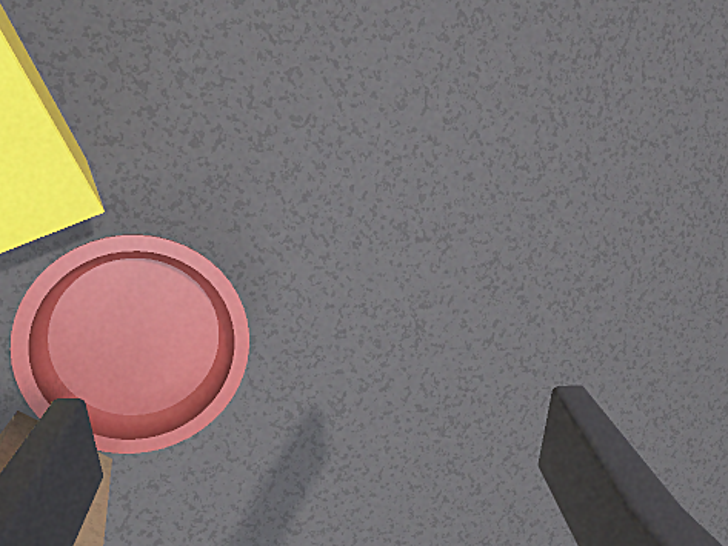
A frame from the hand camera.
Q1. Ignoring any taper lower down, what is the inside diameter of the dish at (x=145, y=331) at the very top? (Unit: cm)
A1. 5.6 cm

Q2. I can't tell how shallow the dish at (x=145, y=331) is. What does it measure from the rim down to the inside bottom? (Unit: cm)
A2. 0.9 cm

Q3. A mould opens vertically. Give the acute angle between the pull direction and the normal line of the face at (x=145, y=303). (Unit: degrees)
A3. 0°

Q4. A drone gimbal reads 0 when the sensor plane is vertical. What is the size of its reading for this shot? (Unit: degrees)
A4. 66°

